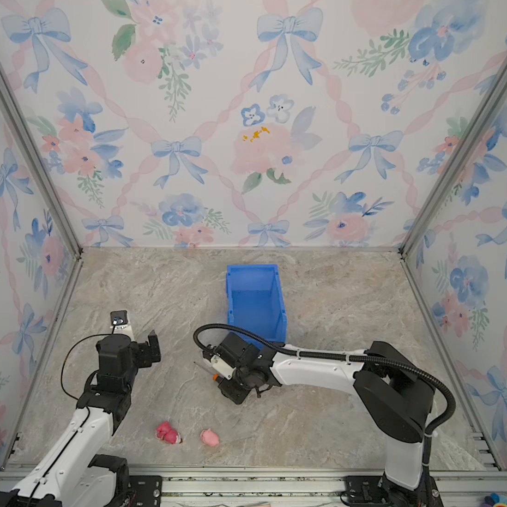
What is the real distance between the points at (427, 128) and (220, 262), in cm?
70.6
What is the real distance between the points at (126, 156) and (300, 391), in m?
0.81
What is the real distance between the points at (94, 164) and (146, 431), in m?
0.76
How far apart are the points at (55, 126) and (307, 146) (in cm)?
68.7
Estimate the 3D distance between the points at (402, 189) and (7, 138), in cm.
112.4
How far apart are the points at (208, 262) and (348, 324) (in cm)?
49.5
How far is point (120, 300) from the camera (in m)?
1.09
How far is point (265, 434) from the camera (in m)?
0.84
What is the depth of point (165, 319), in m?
1.05
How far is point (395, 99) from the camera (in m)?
0.87
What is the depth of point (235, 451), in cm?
81.8
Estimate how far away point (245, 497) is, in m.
0.77
